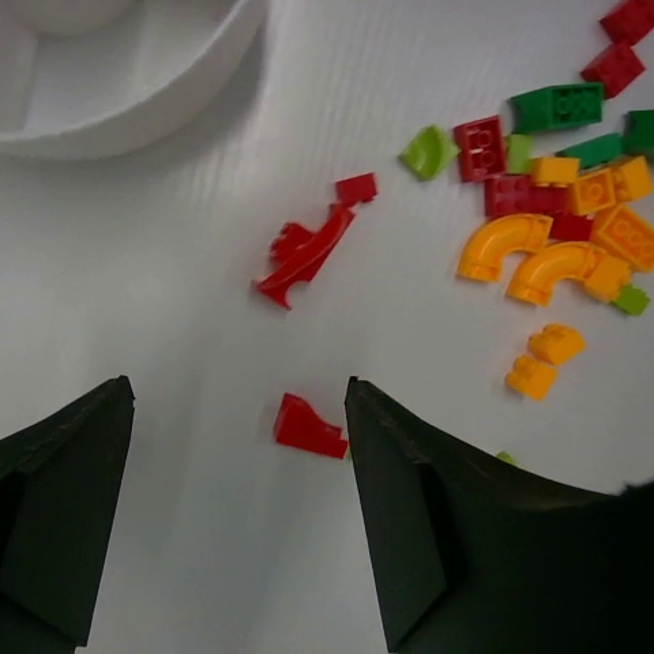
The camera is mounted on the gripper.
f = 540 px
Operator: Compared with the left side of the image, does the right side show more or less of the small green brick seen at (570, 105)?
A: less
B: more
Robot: B
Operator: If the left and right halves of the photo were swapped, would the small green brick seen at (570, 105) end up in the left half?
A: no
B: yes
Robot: B
